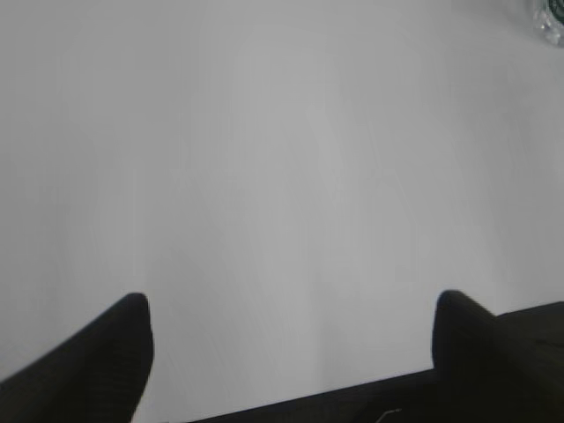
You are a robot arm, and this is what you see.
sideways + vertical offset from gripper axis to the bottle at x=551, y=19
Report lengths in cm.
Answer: right by 22.3 cm, up by 8.3 cm
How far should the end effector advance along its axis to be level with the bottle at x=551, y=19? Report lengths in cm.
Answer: about 30.1 cm
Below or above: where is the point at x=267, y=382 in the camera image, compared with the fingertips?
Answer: below
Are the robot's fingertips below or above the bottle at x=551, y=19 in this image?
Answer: below
